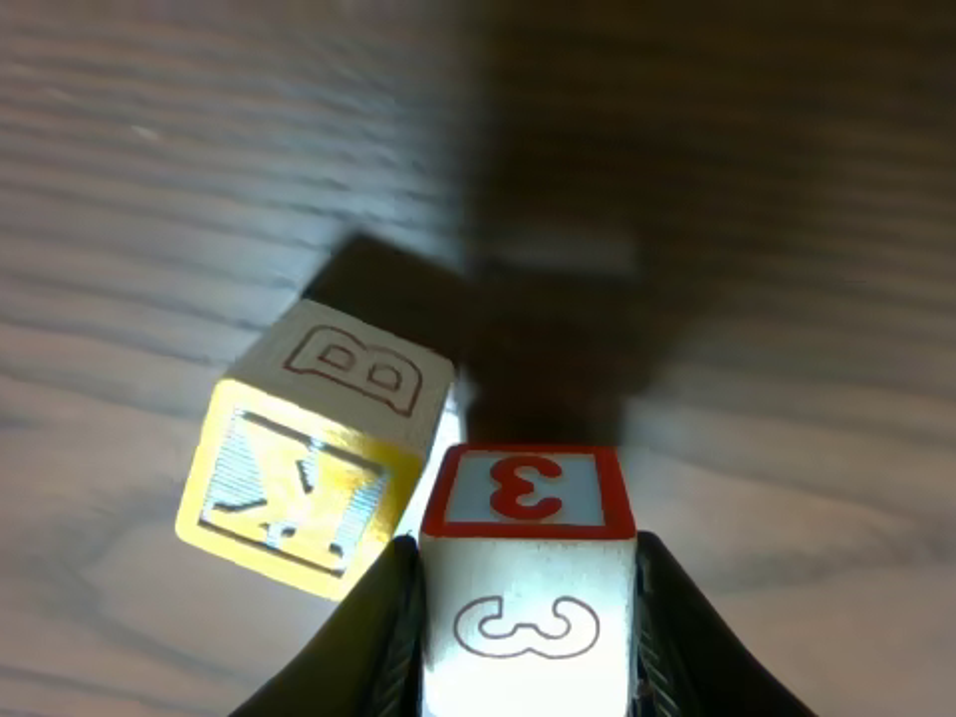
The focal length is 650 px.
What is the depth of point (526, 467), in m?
0.10
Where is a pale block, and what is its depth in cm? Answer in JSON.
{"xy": [325, 411], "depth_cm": 9.0}
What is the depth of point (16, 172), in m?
0.10
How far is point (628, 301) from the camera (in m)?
0.11
